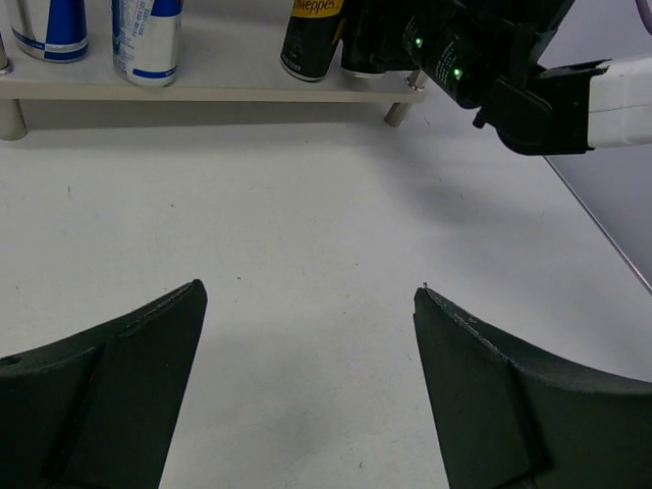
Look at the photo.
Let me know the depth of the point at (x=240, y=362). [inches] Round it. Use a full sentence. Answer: The depth of the point at (x=240, y=362) is 12 in.
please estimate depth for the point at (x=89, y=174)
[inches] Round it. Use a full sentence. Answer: In this image, the depth of the point at (x=89, y=174) is roughly 14 in.
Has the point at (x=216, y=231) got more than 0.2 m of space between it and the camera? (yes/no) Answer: Yes
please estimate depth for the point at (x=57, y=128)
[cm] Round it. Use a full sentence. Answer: Looking through the camera, the point at (x=57, y=128) is about 37 cm away.
